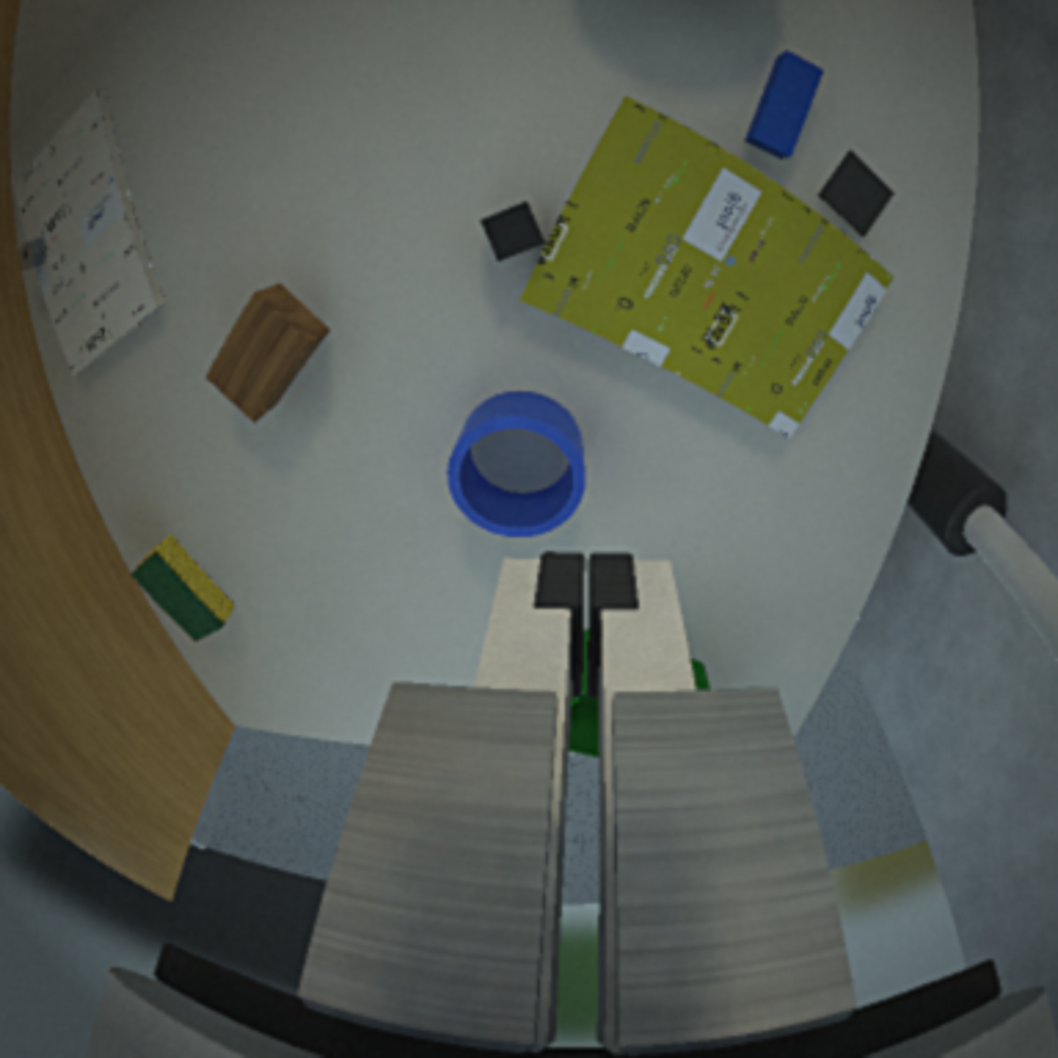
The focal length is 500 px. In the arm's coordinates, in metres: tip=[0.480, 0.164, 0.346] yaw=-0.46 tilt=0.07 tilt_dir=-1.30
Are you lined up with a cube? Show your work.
Cube: at (513, 232)
Going straight down, the gripper lands at: (571, 328)
Error right in the image ≈ -0.033 m
Error up in the image ≈ 0.067 m
Image right, in the arm's axes = (cos(yaw), sin(yaw)) = (cos(-0.46), sin(-0.46)) = (0.896, -0.444)
Image up, in the arm's axes = (-sin(yaw), cos(yaw)) = (0.444, 0.896)
Move = error right × image right + error up × image up = -0.033 × (0.896, -0.444) + 0.067 × (0.444, 0.896) = (0.000, 0.075) m
New position = tip + move = (0.480, 0.164) + (0.000, 0.075) = (0.480, 0.239) m
Length of the move = √(0.000² + 0.075²) = 0.075 m
Lined up (within 0.02 m)? 0.075 ≥ 0.02, so no
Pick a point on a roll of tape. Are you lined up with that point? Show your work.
Roll of tape: at (508, 502)
Going straight down, the gripper lands at: (571, 328)
Error right in the image ≈ -0.049 m
Error up in the image ≈ -0.126 m
Image right, in the arm's axes = (cos(yaw), sin(yaw)) = (cos(-0.46), sin(-0.46)) = (0.896, -0.444)
Image up, in the arm's axes = (-sin(yaw), cos(yaw)) = (0.444, 0.896)
Move = error right × image right + error up × image up = -0.049 × (0.896, -0.444) + (-0.126) × (0.444, 0.896) = (-0.100, -0.091) m
New position = tip + move = (0.480, 0.164) + (-0.100, -0.091) = (0.380, 0.073) m
Length of the move = √((-0.100)² + (-0.091)²) = 0.135 m
Lined up (within 0.02 m)? 0.135 ≥ 0.02, so no
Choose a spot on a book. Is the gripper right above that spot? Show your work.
Book: at (706, 268)
Going straight down, the gripper lands at: (571, 328)
Error right in the image ≈ 0.085 m
Error up in the image ≈ 0.045 m
Image right, in the arm's axes = (cos(yaw), sin(yaw)) = (cos(-0.46), sin(-0.46)) = (0.896, -0.444)
Image up, in the arm's axes = (-sin(yaw), cos(yaw)) = (0.444, 0.896)
Move = error right × image right + error up × image up = 0.085 × (0.896, -0.444) + 0.045 × (0.444, 0.896) = (0.096, 0.003) m
New position = tip + move = (0.480, 0.164) + (0.096, 0.003) = (0.576, 0.167) m
Length of the move = √(0.096² + 0.003²) = 0.096 m
Lined up (within 0.02 m)? 0.096 ≥ 0.02, so no
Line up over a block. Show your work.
Block: at (265, 351)
Going straight down, the gripper lands at: (571, 328)
Error right in the image ≈ -0.205 m
Error up in the image ≈ 0.012 m (as if seen from straight overhead; perspective puts the point's pixel below the landing spot)
Image right, in the arm's axes = (cos(yaw), sin(yaw)) = (cos(-0.46), sin(-0.46)) = (0.896, -0.444)
Image up, in the arm's axes = (-sin(yaw), cos(yaw)) = (0.444, 0.896)
Move = error right × image right + error up × image up = -0.205 × (0.896, -0.444) + 0.012 × (0.444, 0.896) = (-0.178, 0.102) m
New position = tip + move = (0.480, 0.164) + (-0.178, 0.102) = (0.302, 0.266) m
Length of the move = √((-0.178)² + 0.102²) = 0.205 m
Lined up already (within 0.02 m)? 0.205 ≥ 0.02, so no
